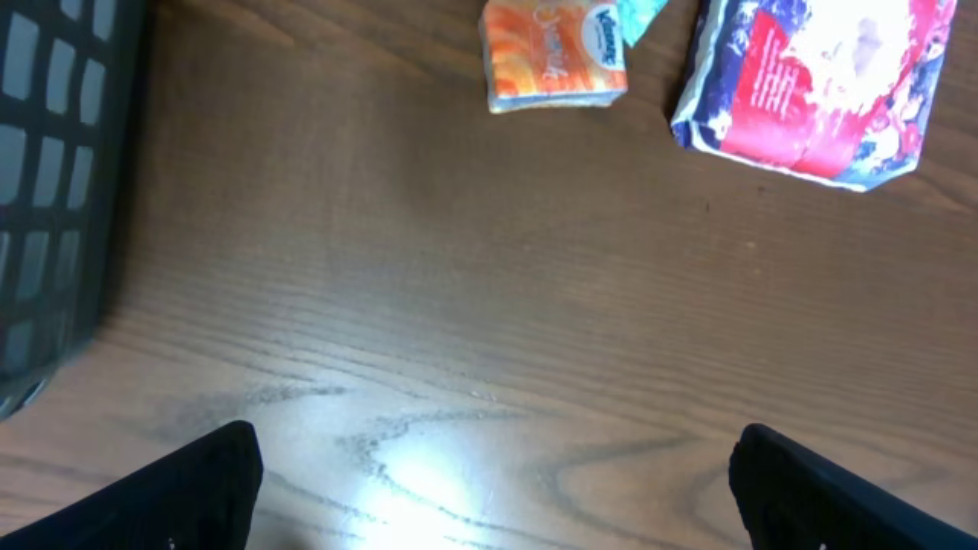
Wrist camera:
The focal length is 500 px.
What tool-frame translation puts the tip on the orange packet?
Should be 0.031 m right, 0.070 m up and 0.206 m forward.
